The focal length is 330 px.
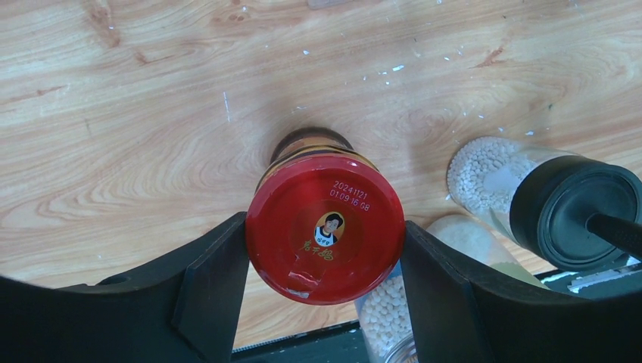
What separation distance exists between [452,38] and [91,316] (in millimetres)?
268

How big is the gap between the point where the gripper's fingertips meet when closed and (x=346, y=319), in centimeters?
18.7

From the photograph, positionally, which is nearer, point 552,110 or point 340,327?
point 552,110

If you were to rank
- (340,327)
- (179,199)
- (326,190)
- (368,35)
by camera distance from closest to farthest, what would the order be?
1. (326,190)
2. (368,35)
3. (179,199)
4. (340,327)

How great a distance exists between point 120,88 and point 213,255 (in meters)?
0.197

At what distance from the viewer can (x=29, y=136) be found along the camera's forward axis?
23.7 centimetres

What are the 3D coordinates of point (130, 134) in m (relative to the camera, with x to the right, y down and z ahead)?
(-0.147, -0.038, 0.243)

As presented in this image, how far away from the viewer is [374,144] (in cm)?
26.1

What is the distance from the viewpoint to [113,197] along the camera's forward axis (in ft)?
0.834

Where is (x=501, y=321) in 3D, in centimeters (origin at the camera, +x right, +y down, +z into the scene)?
(3.4, 2.6, 6.2)

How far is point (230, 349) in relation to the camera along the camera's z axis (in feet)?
0.397

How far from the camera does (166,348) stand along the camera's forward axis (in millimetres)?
73

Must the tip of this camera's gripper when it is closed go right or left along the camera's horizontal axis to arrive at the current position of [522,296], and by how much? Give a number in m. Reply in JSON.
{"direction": "right", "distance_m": 0.041}

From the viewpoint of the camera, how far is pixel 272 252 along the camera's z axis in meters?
0.132

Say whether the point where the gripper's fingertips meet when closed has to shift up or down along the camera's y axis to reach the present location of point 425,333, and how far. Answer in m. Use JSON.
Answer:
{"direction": "down", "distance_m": 0.032}

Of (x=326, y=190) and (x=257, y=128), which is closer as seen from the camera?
(x=326, y=190)

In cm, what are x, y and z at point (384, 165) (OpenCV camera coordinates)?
(4.7, -1.5, 26.6)

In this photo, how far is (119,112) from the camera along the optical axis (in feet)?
0.781

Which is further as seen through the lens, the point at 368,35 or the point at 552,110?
the point at 552,110

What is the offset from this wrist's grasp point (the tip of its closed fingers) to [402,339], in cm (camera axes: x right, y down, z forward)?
(3.6, 5.3, 0.1)

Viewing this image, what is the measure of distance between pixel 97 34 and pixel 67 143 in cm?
8.3

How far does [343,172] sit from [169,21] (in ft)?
0.614

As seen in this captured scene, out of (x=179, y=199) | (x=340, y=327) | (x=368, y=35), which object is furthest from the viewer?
(x=340, y=327)

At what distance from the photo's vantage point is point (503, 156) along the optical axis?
0.221 meters

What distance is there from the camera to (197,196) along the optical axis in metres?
0.260

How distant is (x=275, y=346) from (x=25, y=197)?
0.785ft

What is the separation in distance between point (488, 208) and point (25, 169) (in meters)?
0.336
